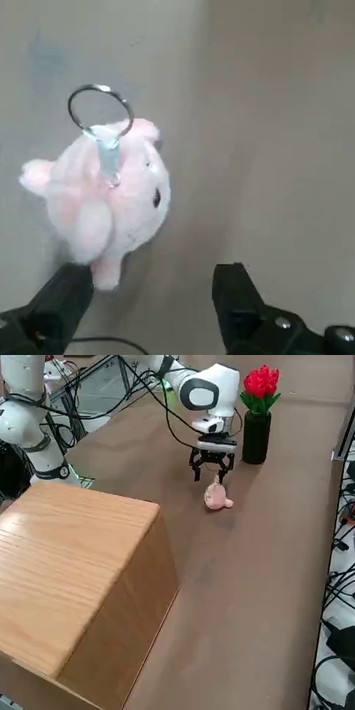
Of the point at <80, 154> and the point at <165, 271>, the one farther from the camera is the point at <165, 271>.
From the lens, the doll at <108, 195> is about 141 millimeters away.
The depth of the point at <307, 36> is 269 millimeters.
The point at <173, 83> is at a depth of 236 millimeters.
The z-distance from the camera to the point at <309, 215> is 247 millimeters.
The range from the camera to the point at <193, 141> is 233 millimeters.
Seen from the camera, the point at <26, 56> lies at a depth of 215 millimeters.
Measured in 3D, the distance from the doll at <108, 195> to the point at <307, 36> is 247 millimeters.
